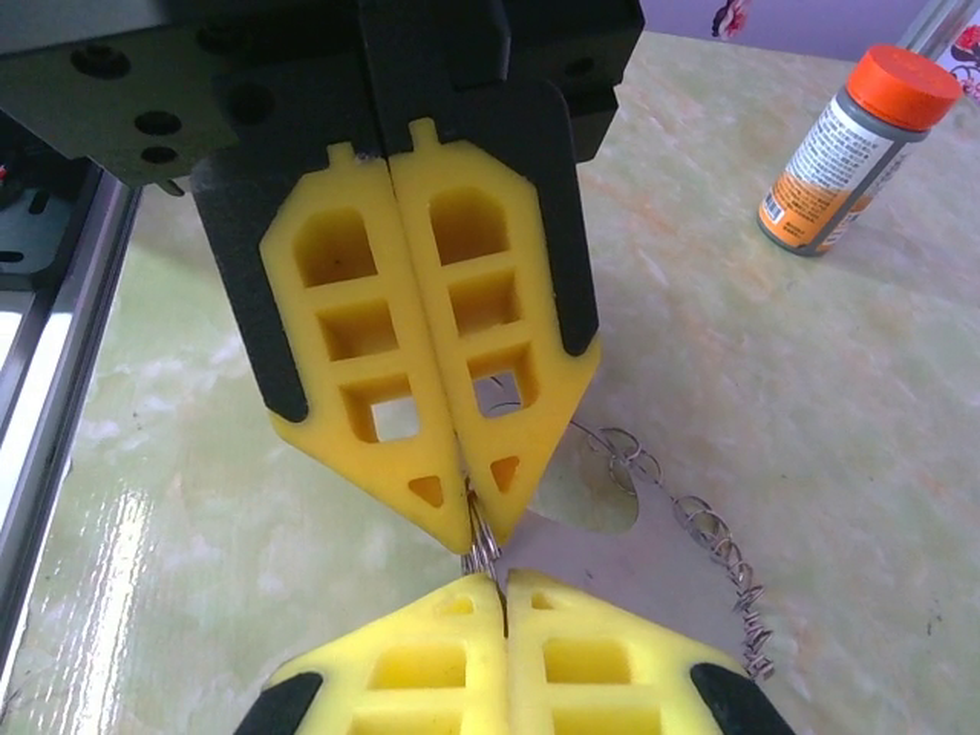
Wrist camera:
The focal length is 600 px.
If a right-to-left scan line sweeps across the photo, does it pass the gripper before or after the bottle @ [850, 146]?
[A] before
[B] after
[B] after
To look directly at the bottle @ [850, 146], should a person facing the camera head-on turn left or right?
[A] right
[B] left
[B] left
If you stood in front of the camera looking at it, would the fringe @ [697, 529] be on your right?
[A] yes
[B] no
[B] no
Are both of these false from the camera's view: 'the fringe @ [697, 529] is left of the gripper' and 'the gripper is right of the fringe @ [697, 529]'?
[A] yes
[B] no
[A] yes
